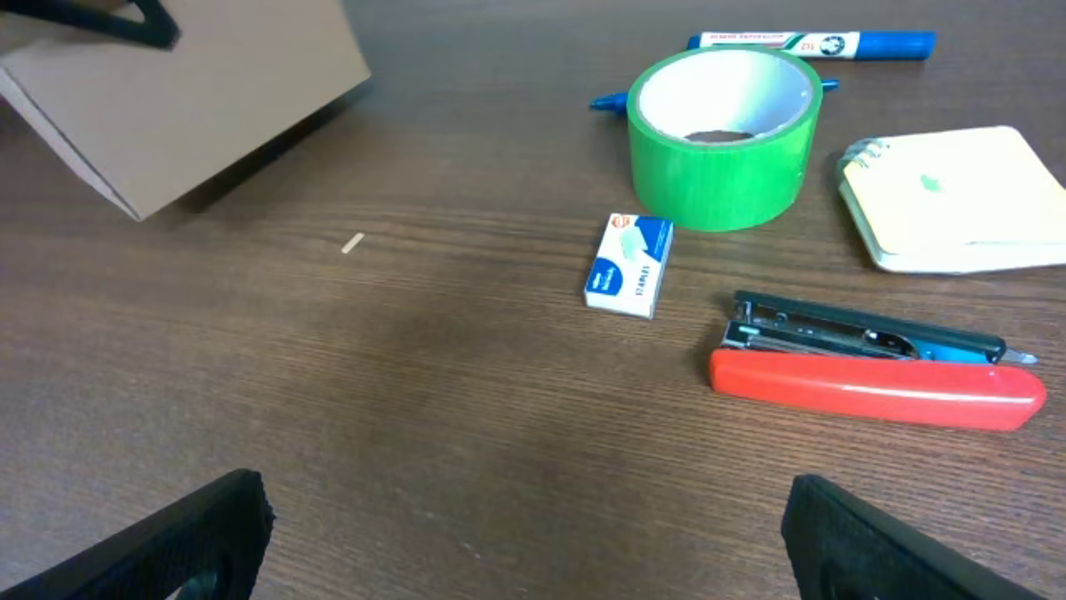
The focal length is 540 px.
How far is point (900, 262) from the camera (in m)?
0.228
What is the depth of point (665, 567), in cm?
18.6
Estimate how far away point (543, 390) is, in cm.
23.9
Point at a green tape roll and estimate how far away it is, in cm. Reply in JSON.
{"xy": [720, 185], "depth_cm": 25.2}
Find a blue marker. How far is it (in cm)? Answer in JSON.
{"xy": [853, 44], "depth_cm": 32.5}
